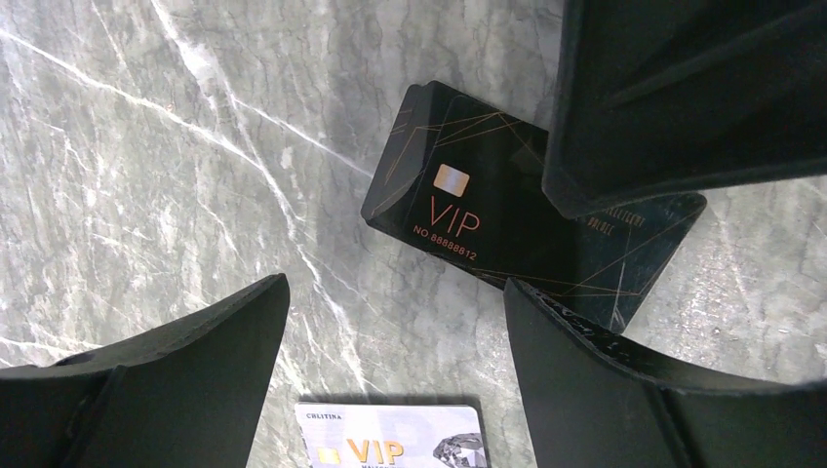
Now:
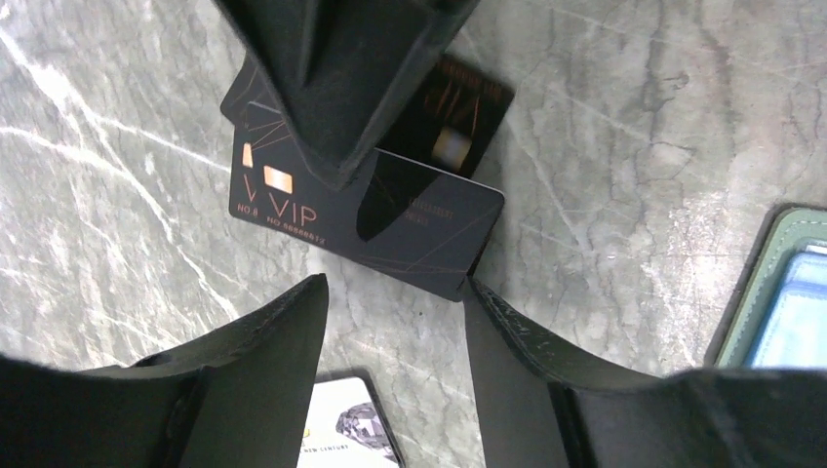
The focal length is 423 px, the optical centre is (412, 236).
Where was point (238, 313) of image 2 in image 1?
[348, 320]
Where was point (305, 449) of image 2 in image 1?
[393, 466]
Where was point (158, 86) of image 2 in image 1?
[315, 81]
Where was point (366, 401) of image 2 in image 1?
[474, 431]
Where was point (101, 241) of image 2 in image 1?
[215, 226]
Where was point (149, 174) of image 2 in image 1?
[284, 167]
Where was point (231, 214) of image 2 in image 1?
[368, 221]
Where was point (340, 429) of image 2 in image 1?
[438, 454]
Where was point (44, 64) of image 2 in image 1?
[195, 42]
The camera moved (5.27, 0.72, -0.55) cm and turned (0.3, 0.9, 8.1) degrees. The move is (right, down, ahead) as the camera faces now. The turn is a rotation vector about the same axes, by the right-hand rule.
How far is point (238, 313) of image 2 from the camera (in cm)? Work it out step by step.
In image 1: (348, 320)
Lens distortion: small
Without the rotation = (348, 320) rotated by (-0.3, -0.9, -8.1) degrees = (354, 331)
Shift in x = 354 - 238 = 116 px
Pixels from centre = 354 - 412 = -58 px
Depth = (focal length · move right - pixels from centre · move ahead) / shift = (423 · 5.27 - (-58) · (-0.55)) / 116 = (2229.21 - 31.9) / 116 = 2197.31 / 116 = 18.9 cm
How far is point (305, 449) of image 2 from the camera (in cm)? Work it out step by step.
In image 1: (393, 466)
Lens distortion: small
Without the rotation = (393, 466) rotated by (-0.3, -0.9, -8.1) degrees = (419, 470)
Shift in x = 419 - 305 = 114 px
Pixels from centre = 419 - 412 = 7 px
Depth = (focal length · move right - pixels from centre · move ahead) / shift = (423 · 5.27 - 7 · (-0.55)) / 114 = (2229.21 - (-3.85)) / 114 = 2233.06 / 114 = 19.6 cm
